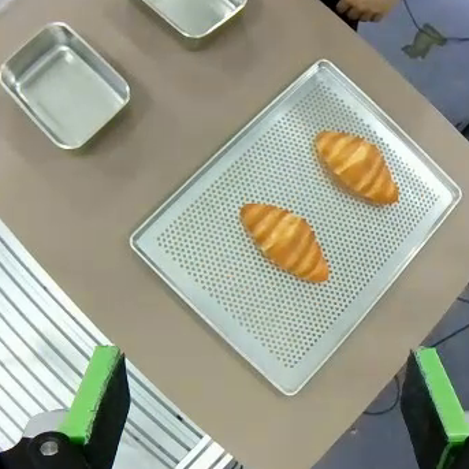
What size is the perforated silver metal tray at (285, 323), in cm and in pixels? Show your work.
Physical size ~ 40.5 cm
Edge pixels: (206, 321), (399, 128)
Size in pixels = sqrt((399 - 206)**2 + (321 - 128)**2) = 273 px
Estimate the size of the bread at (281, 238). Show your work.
Physical size ~ 12.4 cm
Edge pixels: (241, 218), (324, 259)
Size in pixels = sqrt((324 - 241)**2 + (259 - 218)**2) = 93 px
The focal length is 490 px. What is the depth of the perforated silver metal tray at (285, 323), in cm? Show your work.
Depth = focal length * physical size / size in pixels = 490 * 40.5 / 273 = 72.7 cm
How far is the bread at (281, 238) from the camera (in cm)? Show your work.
Depth = focal length * physical size / size in pixels = 490 * 12.4 / 93 = 65.3 cm
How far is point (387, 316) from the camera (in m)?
0.689
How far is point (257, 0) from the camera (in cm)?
75.2
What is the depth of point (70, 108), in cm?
67.2
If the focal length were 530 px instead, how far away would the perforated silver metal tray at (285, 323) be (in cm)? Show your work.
Depth = focal length * physical size / size in pixels = 530 * 40.5 / 273 = 78.6 cm
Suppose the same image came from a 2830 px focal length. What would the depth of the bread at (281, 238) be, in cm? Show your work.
Depth = focal length * physical size / size in pixels = 2830 * 12.4 / 93 = 377.3 cm
